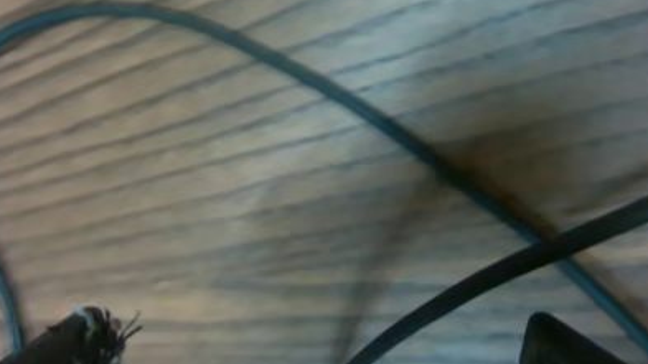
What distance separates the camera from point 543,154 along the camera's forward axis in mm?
133

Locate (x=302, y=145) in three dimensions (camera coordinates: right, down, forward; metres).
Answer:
(-0.006, -0.010, 0.149)

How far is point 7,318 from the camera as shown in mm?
186

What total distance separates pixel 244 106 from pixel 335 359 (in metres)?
0.077

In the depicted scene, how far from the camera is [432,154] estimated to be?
0.457 feet

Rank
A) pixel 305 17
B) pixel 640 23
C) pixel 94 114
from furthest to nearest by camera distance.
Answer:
1. pixel 94 114
2. pixel 305 17
3. pixel 640 23

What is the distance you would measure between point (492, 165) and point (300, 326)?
71 mm

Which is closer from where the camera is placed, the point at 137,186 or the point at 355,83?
the point at 355,83

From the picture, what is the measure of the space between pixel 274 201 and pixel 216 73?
0.132 feet

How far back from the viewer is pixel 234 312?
16.3 centimetres

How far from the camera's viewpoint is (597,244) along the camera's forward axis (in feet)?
0.436

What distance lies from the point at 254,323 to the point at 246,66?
7.5 cm

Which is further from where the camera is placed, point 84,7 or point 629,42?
point 84,7

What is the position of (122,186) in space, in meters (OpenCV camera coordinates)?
(-0.062, 0.001, 0.166)

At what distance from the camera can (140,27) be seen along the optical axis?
6.12 inches

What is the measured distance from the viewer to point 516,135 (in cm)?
13.3

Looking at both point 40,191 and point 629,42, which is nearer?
point 629,42

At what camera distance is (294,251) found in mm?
154

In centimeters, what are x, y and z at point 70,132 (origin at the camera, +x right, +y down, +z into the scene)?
(-8.0, -1.6, 16.8)

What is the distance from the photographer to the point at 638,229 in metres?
0.130

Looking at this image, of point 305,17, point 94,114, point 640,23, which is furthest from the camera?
point 94,114

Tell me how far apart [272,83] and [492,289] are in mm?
81

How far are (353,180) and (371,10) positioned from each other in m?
0.046
